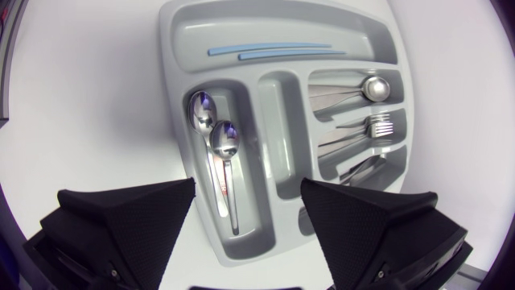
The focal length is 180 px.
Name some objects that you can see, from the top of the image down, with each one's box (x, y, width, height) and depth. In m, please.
- gray cutlery tray: [160, 0, 253, 267], 0.189 m
- blue chopstick: [208, 42, 124, 14], 0.183 m
- blue chopstick: [238, 50, 108, 10], 0.196 m
- silver metal spoon: [308, 77, 82, 34], 0.247 m
- silver metal spoon: [187, 91, 42, 127], 0.162 m
- silver metal fork: [319, 114, 71, 32], 0.239 m
- silver metal spoon: [211, 121, 29, 114], 0.168 m
- silver metal fork: [318, 122, 75, 36], 0.263 m

